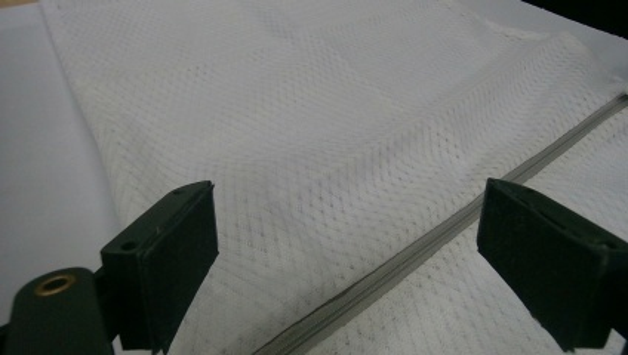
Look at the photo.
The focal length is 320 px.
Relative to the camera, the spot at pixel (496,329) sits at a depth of 141 mm.
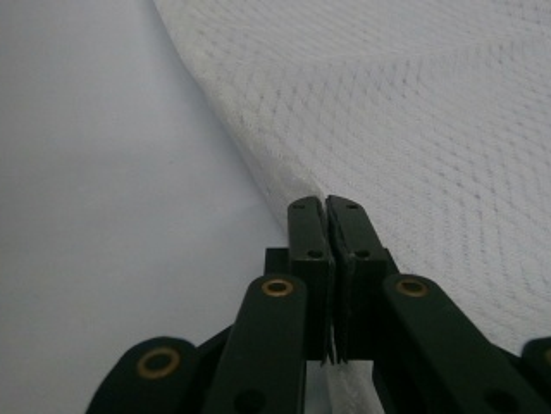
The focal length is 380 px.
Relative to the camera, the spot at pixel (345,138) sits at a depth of 131 mm.
